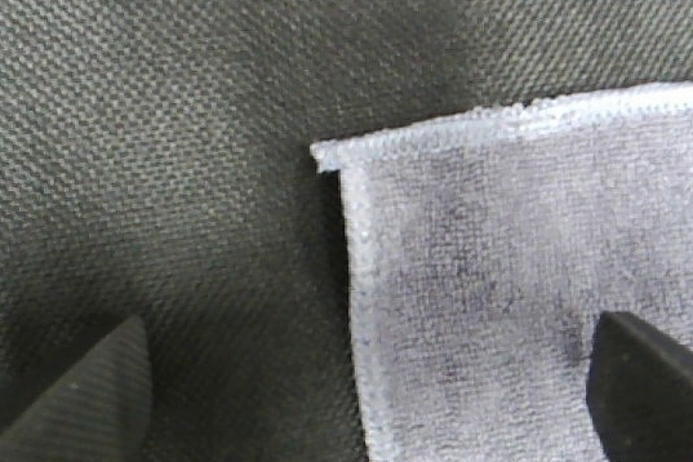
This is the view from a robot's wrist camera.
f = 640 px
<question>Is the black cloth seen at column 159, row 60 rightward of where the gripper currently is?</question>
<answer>No</answer>
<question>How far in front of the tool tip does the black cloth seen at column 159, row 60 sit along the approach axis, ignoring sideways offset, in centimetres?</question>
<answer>2.4</answer>
